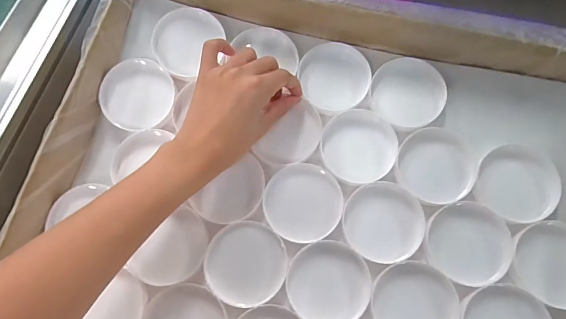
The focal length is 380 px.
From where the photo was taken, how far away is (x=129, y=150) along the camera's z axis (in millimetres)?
398

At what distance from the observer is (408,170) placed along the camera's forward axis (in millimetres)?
400

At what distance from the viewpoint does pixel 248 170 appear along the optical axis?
0.389 metres

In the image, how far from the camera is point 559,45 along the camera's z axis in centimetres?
37.2

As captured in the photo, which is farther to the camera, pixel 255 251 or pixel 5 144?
pixel 5 144

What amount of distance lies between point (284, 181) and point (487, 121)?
226mm

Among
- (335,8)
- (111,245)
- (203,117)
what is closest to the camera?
(111,245)

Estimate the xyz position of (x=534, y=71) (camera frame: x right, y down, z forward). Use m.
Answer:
(0.263, -0.091, 0.402)

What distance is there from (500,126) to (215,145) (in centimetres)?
29.8

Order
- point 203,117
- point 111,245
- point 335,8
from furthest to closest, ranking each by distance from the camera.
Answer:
point 335,8 → point 203,117 → point 111,245

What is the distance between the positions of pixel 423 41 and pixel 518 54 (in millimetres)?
93

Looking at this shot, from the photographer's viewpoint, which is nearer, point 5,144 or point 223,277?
point 223,277

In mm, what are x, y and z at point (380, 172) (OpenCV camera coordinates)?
(99, 14, 392)

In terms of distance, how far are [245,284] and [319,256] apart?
0.075m

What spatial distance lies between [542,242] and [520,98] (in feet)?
0.501

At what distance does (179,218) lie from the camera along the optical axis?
0.389m

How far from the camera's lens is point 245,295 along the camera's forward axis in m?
0.367

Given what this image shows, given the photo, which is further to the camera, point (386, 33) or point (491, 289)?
point (386, 33)

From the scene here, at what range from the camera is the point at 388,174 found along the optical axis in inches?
15.63

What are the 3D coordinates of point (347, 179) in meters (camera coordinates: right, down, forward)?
(0.067, 0.021, 0.397)

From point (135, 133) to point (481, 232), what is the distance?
0.361 metres

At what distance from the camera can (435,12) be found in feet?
1.275

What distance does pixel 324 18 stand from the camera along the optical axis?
0.404 meters
